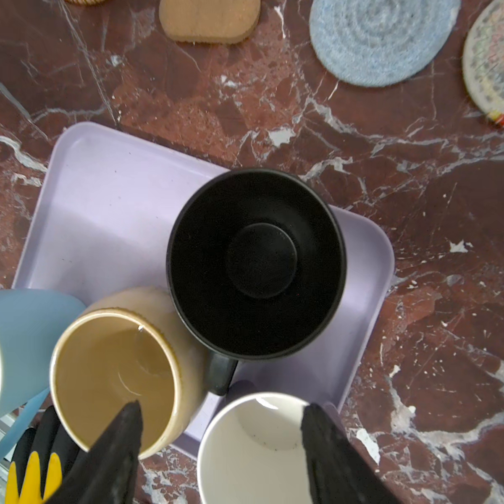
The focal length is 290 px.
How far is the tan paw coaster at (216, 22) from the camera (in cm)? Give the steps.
True size ≈ 8.7 cm
Opposite edges: (160, 21), (257, 21)
Size in pixels = 257 - 160 = 97 px
Depth = focal length · true size / size in pixels = 290 · 8.7 / 97 = 26.0 cm
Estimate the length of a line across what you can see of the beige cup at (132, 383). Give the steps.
True size ≈ 8.7 cm
Opposite edges: (84, 311), (171, 442)
Size in pixels = √((171 - 84)² + (442 - 311)²) = 157 px
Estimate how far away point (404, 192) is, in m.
0.221
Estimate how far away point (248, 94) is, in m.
0.246
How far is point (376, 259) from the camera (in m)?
0.218
